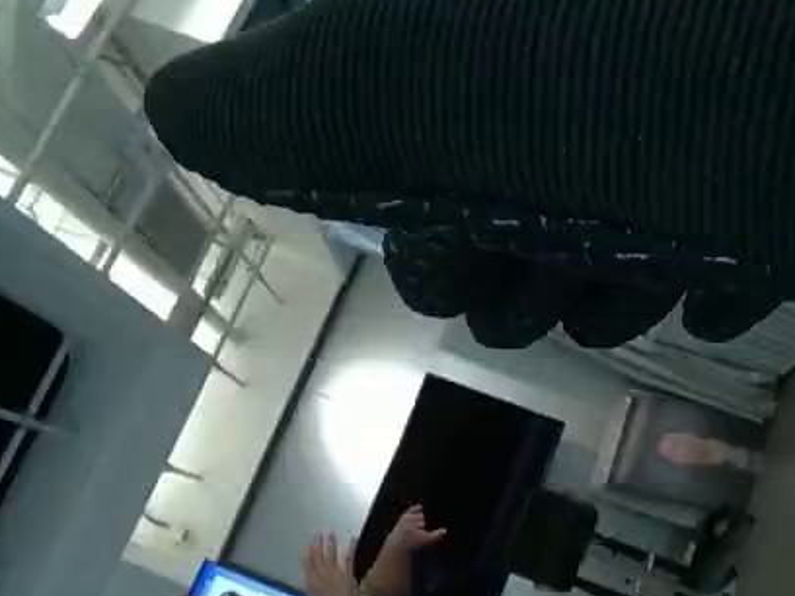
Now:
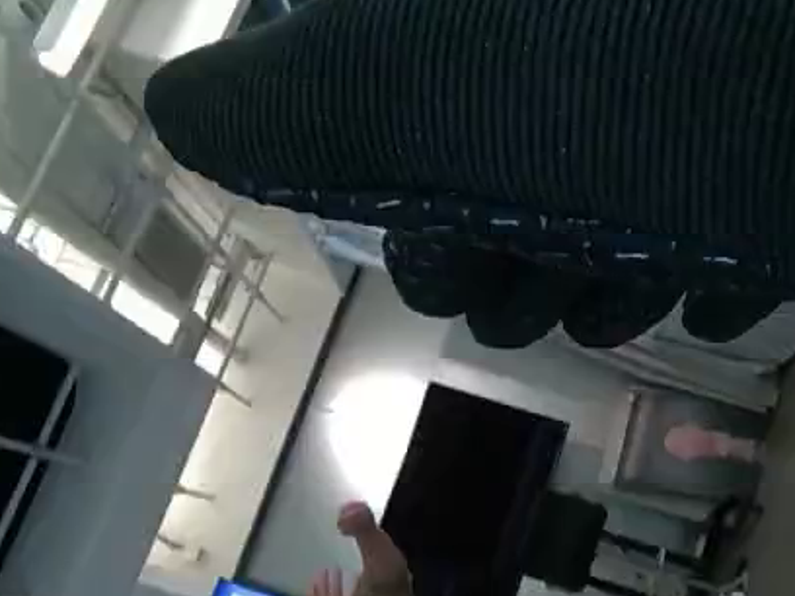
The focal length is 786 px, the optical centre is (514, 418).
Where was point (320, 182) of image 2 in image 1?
on the gripper
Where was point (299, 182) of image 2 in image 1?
on the gripper
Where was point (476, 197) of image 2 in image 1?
on the gripper
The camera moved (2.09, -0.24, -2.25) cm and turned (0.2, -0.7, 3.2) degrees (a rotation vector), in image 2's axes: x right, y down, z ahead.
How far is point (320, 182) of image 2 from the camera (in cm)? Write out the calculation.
Match in image 1: it moves with the camera, so can't triangulate
Estimated depth ≈ 8.0 cm
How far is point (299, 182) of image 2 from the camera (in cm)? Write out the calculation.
Match in image 1: it moves with the camera, so can't triangulate
Estimated depth ≈ 8.1 cm
